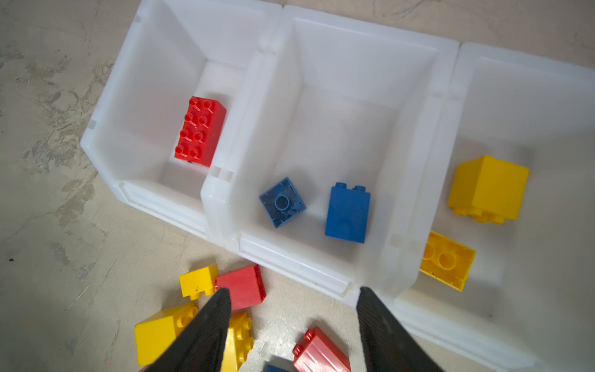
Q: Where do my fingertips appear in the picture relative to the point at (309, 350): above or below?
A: In the picture, the fingertips are above the point at (309, 350).
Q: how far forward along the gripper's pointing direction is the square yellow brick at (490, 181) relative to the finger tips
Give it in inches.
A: I'd say 3.1 inches.
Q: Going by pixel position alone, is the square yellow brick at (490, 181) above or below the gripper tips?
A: The square yellow brick at (490, 181) appears above the gripper tips in the shot.
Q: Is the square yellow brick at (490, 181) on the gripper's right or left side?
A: That's right.
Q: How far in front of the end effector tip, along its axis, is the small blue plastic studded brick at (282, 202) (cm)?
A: Estimated 10.2 centimeters.
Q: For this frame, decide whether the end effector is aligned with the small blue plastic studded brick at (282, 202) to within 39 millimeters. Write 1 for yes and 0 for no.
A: 1
